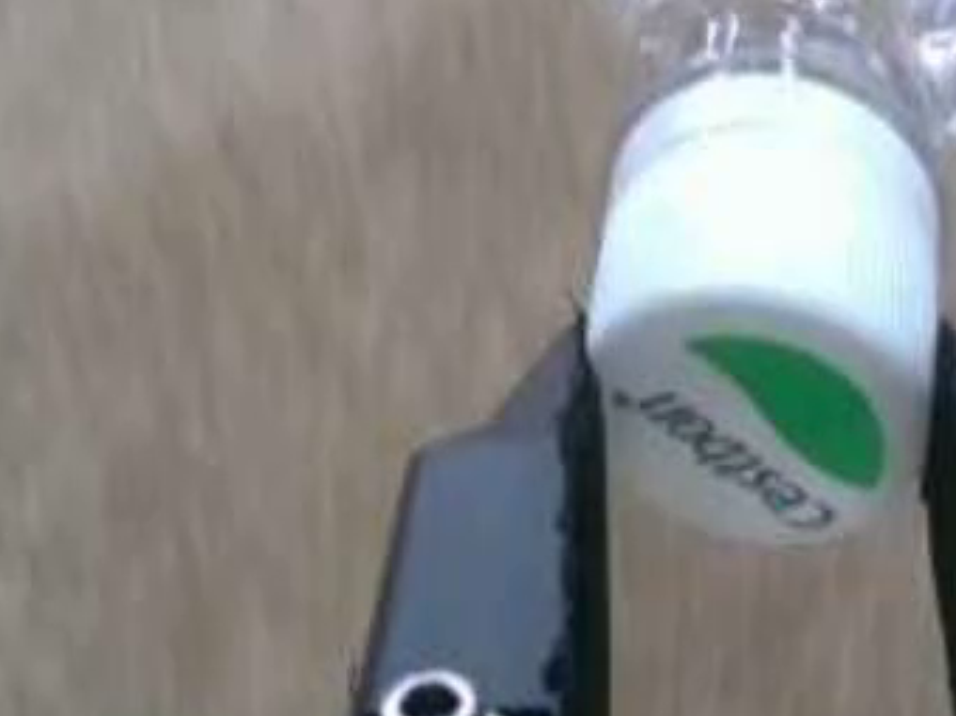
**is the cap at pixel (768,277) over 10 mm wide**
yes

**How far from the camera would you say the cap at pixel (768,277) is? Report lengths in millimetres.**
113

